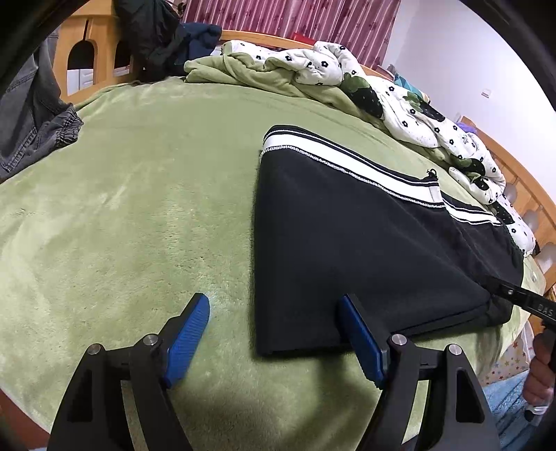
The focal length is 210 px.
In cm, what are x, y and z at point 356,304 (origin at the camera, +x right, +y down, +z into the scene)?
(4.3, 3.3, 10.2)

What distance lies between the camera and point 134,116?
0.288m

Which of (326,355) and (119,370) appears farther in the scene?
(326,355)

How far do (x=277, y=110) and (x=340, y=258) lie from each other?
1.414ft

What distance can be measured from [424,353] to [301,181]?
0.158 metres

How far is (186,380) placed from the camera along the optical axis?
81mm

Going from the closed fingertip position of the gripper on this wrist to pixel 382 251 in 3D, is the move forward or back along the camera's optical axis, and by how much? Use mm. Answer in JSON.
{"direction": "forward", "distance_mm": 27}

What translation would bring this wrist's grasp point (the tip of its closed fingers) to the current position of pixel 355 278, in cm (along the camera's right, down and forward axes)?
(5.4, -1.0, 0.4)

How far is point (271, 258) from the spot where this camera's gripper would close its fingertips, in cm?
2.4

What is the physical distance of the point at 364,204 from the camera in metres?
0.194

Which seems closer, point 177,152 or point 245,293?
point 245,293

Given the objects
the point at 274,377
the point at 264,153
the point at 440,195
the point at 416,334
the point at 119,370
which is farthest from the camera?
the point at 440,195

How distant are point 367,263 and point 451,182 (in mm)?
764

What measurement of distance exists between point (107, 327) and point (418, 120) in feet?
3.336

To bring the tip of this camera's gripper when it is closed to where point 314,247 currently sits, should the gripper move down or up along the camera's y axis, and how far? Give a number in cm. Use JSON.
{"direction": "up", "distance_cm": 3.0}

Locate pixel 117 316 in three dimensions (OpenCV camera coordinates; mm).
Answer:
(-87, 42, 90)

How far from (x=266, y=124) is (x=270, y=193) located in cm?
24.7

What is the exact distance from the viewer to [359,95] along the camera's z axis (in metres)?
0.611

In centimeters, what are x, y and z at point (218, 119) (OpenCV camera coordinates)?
(-9.8, -21.2, 31.9)

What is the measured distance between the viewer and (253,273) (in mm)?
134

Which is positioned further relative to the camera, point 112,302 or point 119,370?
point 112,302

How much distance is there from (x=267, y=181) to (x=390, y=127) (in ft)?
2.423

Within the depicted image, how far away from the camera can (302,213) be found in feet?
0.511

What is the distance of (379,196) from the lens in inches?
8.46

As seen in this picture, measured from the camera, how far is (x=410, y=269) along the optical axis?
15.2 centimetres

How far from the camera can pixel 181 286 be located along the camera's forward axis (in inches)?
4.52

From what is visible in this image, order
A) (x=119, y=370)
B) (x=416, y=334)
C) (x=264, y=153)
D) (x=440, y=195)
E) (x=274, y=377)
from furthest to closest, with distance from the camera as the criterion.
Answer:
(x=440, y=195) > (x=264, y=153) > (x=416, y=334) > (x=274, y=377) > (x=119, y=370)
